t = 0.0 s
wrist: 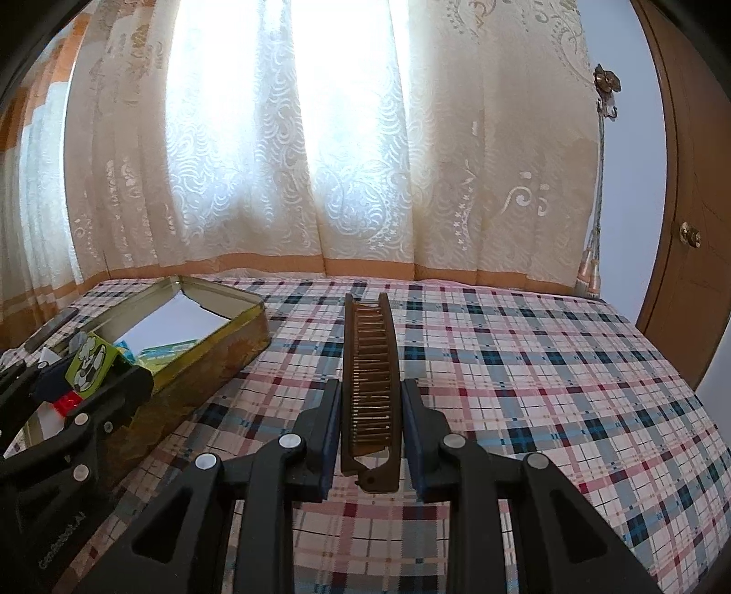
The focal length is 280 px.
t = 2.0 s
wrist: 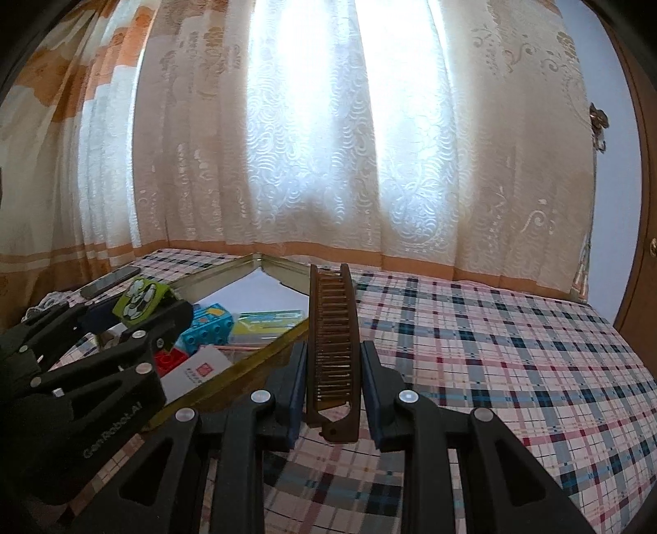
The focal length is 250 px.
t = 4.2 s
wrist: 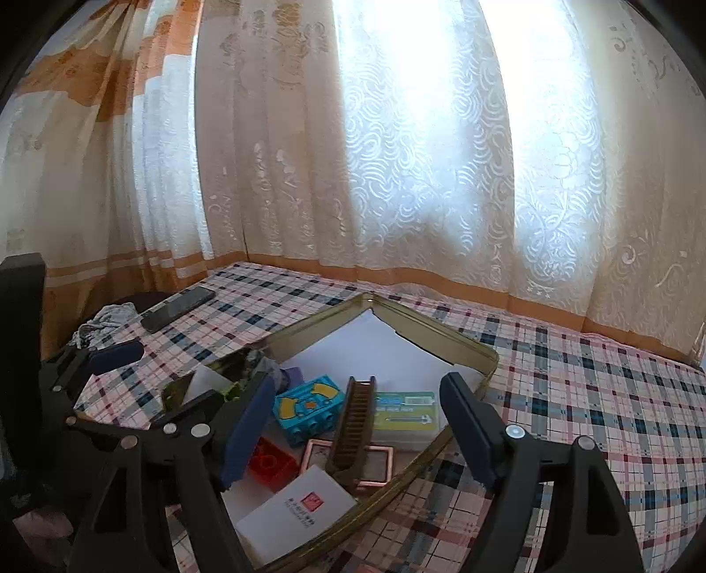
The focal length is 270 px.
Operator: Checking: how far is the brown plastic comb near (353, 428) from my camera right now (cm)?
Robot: 19.1 centimetres
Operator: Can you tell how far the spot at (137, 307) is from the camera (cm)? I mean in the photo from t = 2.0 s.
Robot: 11.3 centimetres
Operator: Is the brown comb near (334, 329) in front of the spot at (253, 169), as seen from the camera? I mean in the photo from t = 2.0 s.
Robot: Yep
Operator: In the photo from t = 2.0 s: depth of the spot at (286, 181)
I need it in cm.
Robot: 48.9 centimetres
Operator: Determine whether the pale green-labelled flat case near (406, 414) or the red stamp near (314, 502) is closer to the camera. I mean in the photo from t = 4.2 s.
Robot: The red stamp
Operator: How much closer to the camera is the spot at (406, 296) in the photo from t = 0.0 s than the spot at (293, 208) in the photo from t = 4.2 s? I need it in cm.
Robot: 11.6 centimetres
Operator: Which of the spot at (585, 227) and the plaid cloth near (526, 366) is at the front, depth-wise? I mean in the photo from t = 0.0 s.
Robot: The plaid cloth near (526, 366)
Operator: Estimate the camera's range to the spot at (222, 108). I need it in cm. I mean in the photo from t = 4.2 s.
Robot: 44.9 centimetres
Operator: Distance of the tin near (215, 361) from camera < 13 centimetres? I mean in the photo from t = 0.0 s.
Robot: Nope
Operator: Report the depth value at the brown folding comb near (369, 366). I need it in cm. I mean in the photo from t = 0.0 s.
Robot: 12.3 centimetres
